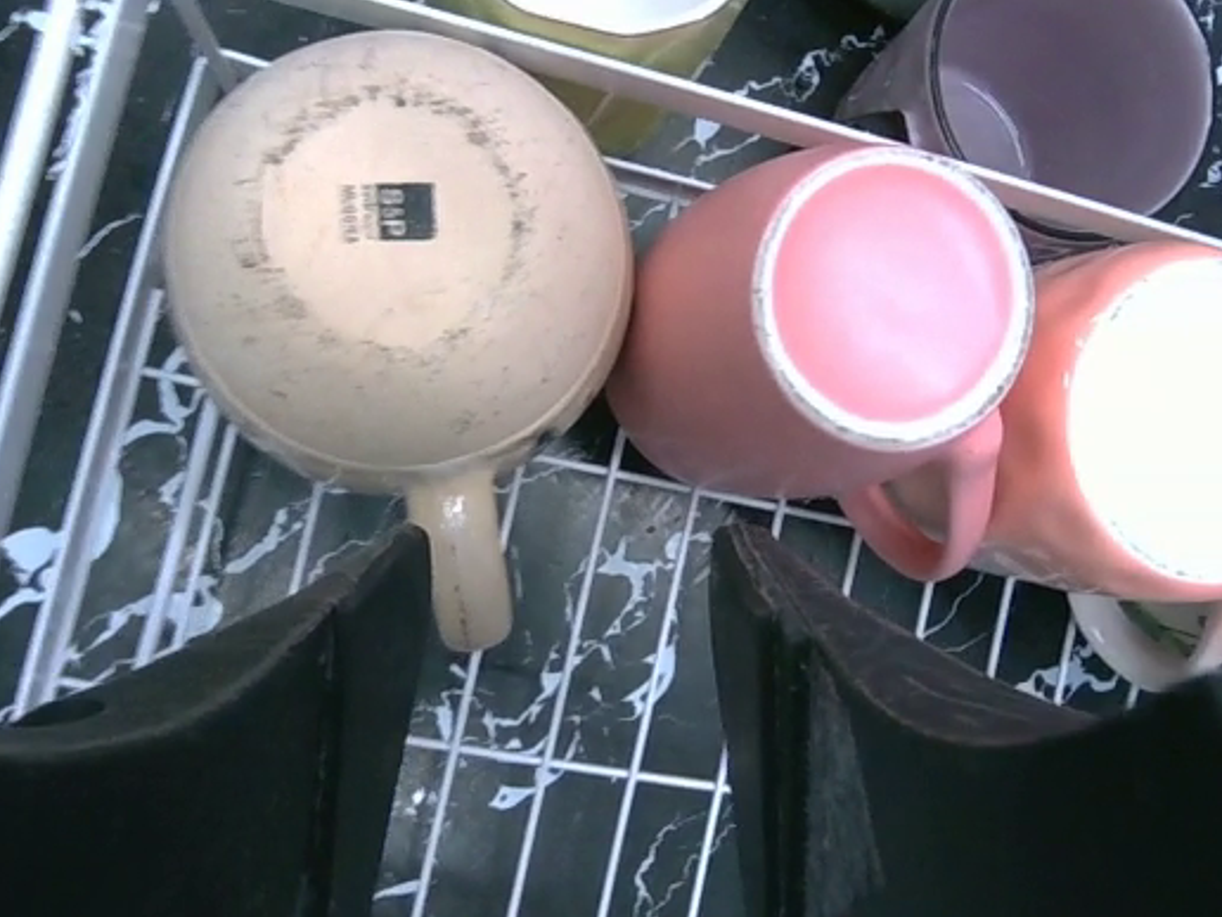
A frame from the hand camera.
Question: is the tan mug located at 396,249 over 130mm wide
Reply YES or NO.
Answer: NO

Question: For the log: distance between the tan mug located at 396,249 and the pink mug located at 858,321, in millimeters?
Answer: 88mm

